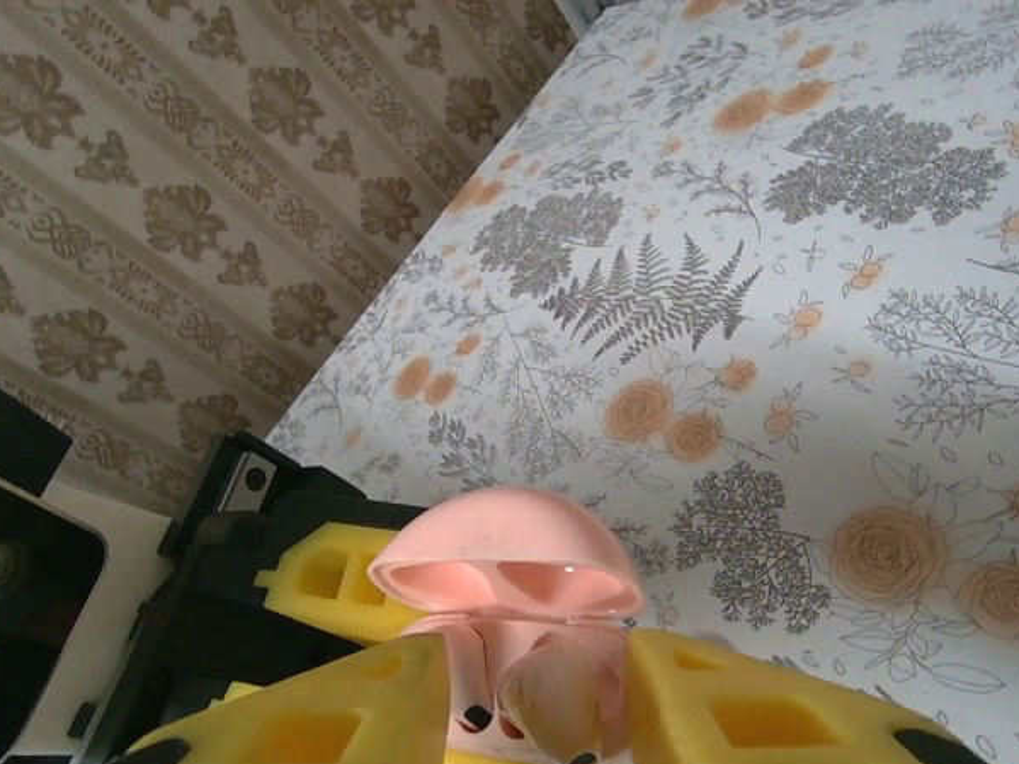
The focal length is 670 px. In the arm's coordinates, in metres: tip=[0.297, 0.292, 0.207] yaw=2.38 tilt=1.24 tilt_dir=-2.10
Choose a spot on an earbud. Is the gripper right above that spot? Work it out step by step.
Earbud: pixel (575, 706)
Spot straight below the gripper: (537, 661)
Gap right in the picture ~ 0.004 m
Gap up in the picture ~ -0.006 m
Picture right, in the arm's axes = (cos(yaw), sin(yaw)) = (cos(2.38), sin(2.38)) = (-0.724, 0.690)
Picture up, in the arm's axes = (-sin(yaw), cos(yaw)) = (-0.690, -0.724)
Move = gap right * picture right + gap up * picture up = 0.004 * (-0.724, 0.690) + (-0.006) * (-0.690, -0.724) = (0.001, 0.007) m
New position = tip + move = (0.297, 0.292) + (0.001, 0.007) = (0.298, 0.299) m
Length of the move = sqrt(0.001**2 + 0.007**2) = 0.007 m
Lined up (within 0.02 m)? 0.007 < 0.02, so yes
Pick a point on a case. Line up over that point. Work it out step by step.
Case: pixel (490, 655)
Spot straight below the gripper: (537, 661)
Gap right in the picture ~ -0.014 m
Gap up in the picture ~ 0.006 m
Picture right, in the arm's axes = (cos(yaw), sin(yaw)) = (cos(2.38), sin(2.38)) = (-0.724, 0.690)
Picture up, in the arm's axes = (-sin(yaw), cos(yaw)) = (-0.690, -0.724)
Move = gap right * picture right + gap up * picture up = -0.014 * (-0.724, 0.690) + 0.006 * (-0.690, -0.724) = (0.006, -0.014) m
New position = tip + move = (0.297, 0.292) + (0.006, -0.014) = (0.303, 0.278) m
Length of the move = sqrt(0.006**2 + (-0.014)**2) = 0.015 m
Lined up to begin with (within 0.02 m)? 0.015 < 0.02, so yes
